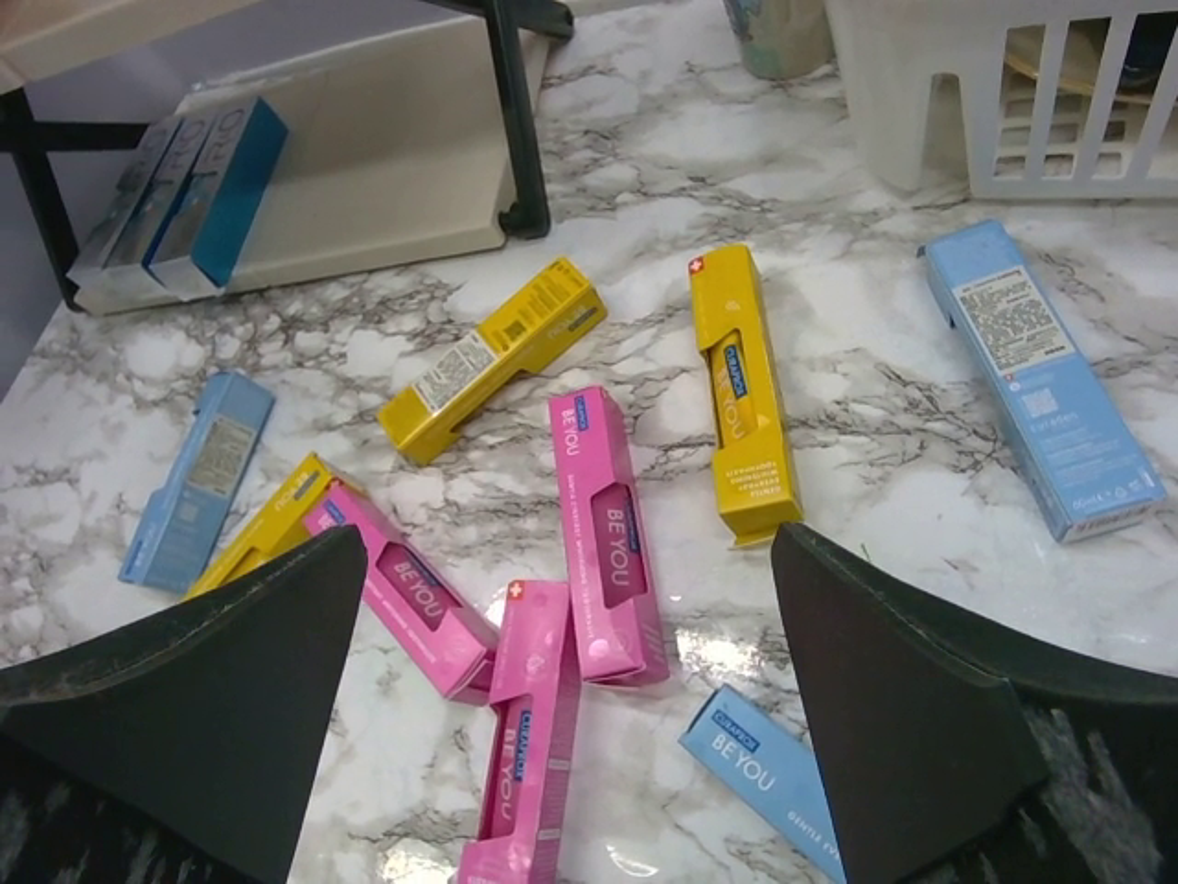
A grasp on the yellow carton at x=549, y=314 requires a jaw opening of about 4 cm.
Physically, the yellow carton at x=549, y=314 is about 16 cm in length.
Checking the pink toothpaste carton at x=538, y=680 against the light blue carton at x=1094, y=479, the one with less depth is the light blue carton.
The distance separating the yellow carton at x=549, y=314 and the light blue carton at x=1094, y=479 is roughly 29 cm.
